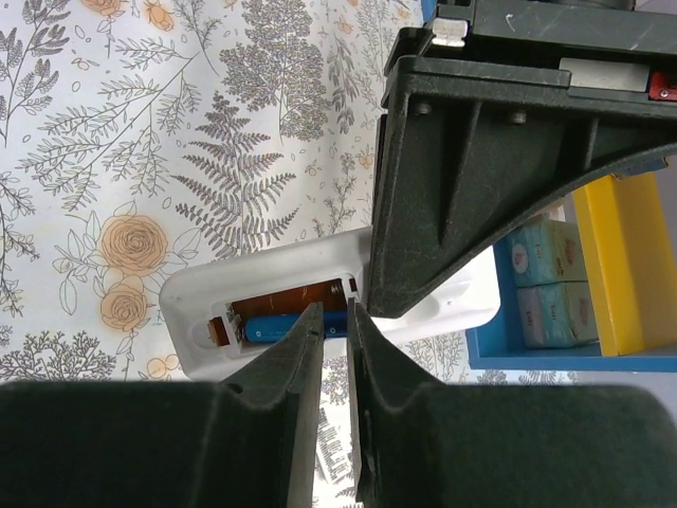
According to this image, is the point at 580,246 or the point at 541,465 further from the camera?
the point at 580,246

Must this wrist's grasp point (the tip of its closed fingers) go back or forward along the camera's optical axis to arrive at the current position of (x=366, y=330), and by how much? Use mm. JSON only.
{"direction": "back", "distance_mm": 36}

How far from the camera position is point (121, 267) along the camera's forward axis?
25.7cm

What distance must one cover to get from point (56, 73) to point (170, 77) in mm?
71

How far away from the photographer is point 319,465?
31.1 cm

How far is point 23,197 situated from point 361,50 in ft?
1.10

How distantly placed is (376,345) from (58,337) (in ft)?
0.70

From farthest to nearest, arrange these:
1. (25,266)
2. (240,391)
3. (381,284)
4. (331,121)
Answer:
1. (331,121)
2. (25,266)
3. (381,284)
4. (240,391)

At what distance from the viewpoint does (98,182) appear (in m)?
0.26

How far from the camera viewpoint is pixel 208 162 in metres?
0.30

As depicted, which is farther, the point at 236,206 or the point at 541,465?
the point at 236,206

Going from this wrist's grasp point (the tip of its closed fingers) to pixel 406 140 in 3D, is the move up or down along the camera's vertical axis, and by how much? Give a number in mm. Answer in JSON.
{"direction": "up", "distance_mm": 57}

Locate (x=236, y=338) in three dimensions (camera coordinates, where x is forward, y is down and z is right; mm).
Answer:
(159, 30, -39)

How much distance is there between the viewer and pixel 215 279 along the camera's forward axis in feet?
0.52

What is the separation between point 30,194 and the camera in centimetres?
23.6

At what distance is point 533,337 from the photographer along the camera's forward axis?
47.1 cm

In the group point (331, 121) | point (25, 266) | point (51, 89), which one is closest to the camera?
point (25, 266)

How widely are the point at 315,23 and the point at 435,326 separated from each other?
35.2 cm

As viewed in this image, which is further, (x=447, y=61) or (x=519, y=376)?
(x=519, y=376)

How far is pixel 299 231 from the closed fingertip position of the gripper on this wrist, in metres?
0.20

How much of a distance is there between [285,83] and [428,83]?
0.909 ft

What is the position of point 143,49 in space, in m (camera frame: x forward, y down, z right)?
(0.292, -0.149, -0.139)

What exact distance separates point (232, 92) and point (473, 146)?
0.25 metres

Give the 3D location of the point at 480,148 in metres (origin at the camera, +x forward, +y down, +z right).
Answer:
(0.133, -0.035, 0.045)

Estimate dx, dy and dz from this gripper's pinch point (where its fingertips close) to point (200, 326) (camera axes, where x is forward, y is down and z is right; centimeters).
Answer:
(0.8, 0.7, -5.1)

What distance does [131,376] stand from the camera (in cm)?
25.0

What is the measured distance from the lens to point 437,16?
0.352ft
